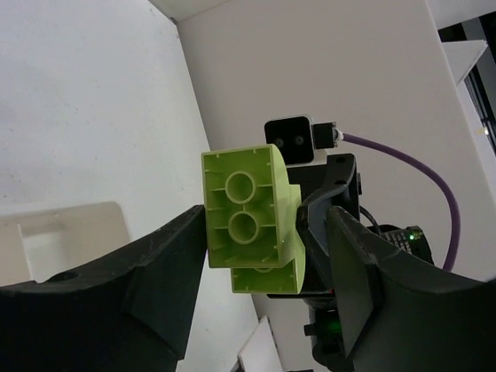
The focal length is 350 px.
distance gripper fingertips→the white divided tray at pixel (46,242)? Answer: 259 millimeters
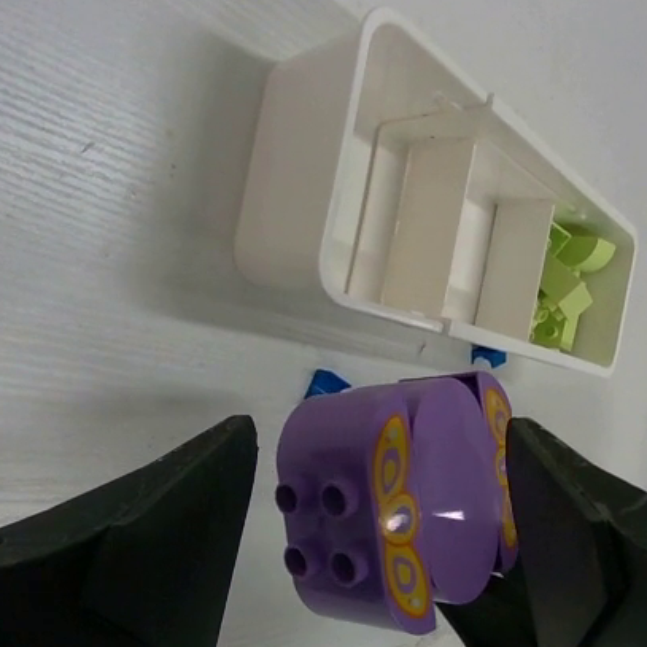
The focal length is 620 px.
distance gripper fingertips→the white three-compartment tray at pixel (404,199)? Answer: 175 millimeters
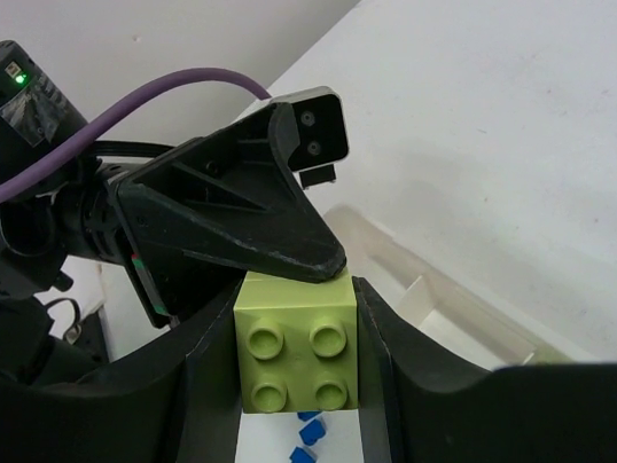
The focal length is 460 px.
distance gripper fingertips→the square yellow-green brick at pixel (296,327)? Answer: 33 millimeters
